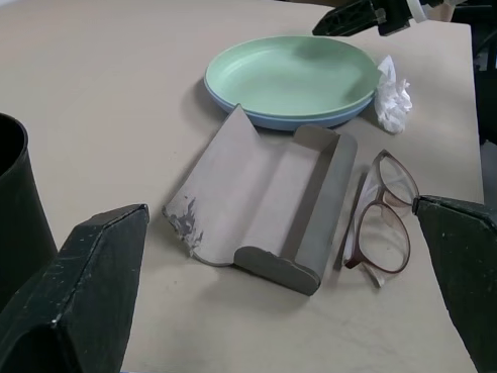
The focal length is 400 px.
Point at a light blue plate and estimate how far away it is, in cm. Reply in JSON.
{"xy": [262, 118], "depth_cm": 37.5}
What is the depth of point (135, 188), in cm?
32.4
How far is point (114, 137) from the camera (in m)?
0.377
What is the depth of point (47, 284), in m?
0.063
